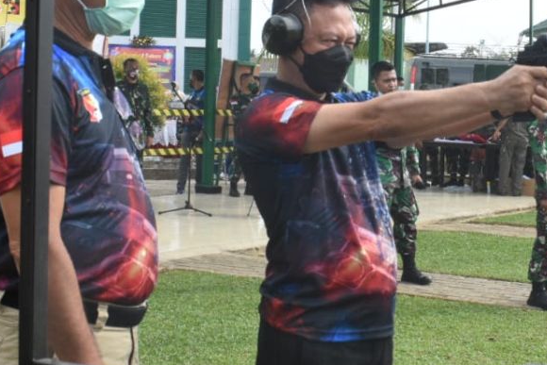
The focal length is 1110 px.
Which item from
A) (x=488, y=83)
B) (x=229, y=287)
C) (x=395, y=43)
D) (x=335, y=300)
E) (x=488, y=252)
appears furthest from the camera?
(x=395, y=43)

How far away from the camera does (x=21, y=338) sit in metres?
2.13

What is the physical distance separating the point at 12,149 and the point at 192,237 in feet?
31.1

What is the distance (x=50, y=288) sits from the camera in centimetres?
218

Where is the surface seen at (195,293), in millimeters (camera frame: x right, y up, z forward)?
(-584, -844, 8521)

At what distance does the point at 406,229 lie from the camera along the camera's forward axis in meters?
9.28

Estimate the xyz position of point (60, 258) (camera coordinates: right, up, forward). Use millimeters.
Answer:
(-406, -147, 2186)

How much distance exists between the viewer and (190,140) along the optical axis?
15805 millimetres

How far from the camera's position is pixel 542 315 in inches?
309

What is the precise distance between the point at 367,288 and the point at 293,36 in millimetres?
615

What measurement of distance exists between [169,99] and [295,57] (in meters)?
12.4

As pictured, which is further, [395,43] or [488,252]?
[395,43]

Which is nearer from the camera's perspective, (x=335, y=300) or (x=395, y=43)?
(x=335, y=300)

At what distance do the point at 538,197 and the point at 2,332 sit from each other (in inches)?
250

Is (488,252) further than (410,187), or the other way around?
(488,252)

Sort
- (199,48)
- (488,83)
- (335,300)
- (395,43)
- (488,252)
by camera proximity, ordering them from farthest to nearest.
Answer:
1. (199,48)
2. (395,43)
3. (488,252)
4. (335,300)
5. (488,83)

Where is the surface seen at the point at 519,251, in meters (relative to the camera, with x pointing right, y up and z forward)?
(2.60, -0.73, 11.58)

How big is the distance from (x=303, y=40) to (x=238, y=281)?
259 inches

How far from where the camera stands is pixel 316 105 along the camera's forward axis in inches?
96.9

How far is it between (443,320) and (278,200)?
5.23m

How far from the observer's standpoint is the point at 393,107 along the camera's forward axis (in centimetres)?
230

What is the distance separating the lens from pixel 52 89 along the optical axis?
215 cm

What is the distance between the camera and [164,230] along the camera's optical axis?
12174 mm
